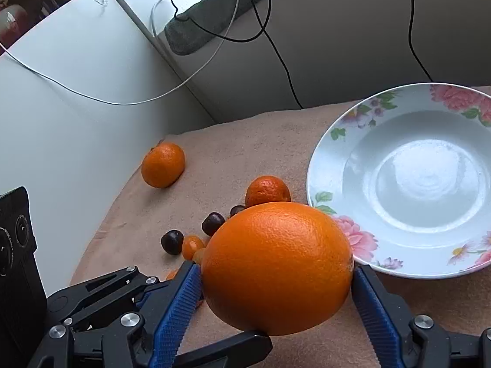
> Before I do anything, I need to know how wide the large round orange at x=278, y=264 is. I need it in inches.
It's about 2.5 in across.
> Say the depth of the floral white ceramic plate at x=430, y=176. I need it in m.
It's roughly 0.180 m from the lens.
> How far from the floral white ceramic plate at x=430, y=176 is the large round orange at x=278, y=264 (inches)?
That's roughly 5.9 in.
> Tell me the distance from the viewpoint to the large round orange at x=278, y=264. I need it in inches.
Roughly 3.9 in from the viewpoint.
